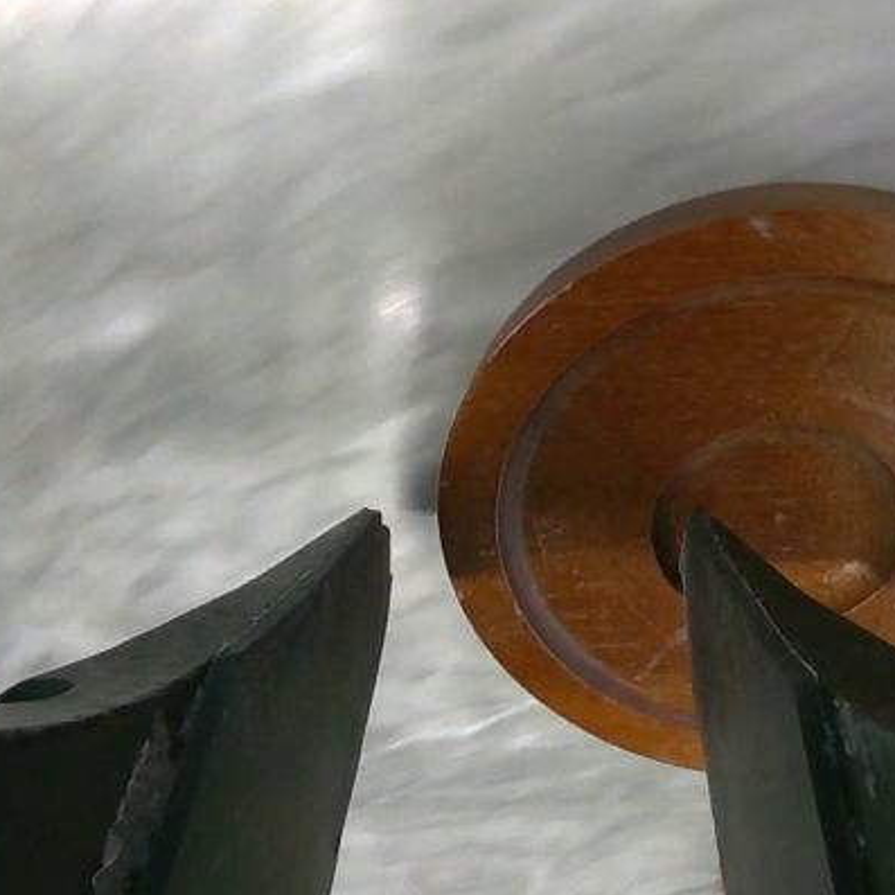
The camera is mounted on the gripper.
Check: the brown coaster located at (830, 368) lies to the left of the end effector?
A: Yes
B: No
B
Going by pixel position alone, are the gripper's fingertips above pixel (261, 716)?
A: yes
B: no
A
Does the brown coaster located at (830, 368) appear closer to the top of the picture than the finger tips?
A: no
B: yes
B
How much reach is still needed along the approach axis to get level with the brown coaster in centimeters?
0.9 cm.
